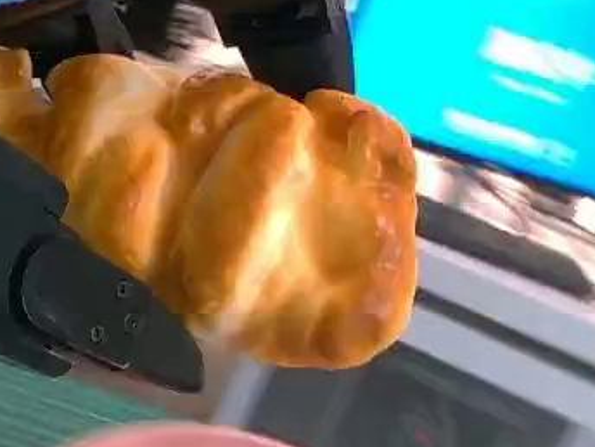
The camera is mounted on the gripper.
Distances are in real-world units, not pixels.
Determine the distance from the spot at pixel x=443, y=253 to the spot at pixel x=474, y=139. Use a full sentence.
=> Taking depth into account, the spot at pixel x=443, y=253 and the spot at pixel x=474, y=139 are 7.2in apart.
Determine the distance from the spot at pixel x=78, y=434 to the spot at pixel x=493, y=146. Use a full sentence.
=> Taking depth into account, the spot at pixel x=78, y=434 and the spot at pixel x=493, y=146 are 31.2in apart.
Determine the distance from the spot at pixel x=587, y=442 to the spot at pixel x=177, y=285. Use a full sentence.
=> Taking depth into account, the spot at pixel x=587, y=442 and the spot at pixel x=177, y=285 are 48.9in apart.
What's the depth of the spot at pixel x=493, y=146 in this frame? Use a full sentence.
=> The spot at pixel x=493, y=146 lies at roughly 40.2in from the camera.
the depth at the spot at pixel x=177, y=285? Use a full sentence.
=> From the viewpoint of this photo, the spot at pixel x=177, y=285 is 4.8in away.
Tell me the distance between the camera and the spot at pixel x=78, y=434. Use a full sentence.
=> In this image, the depth of the spot at pixel x=78, y=434 is roughly 15.0in.
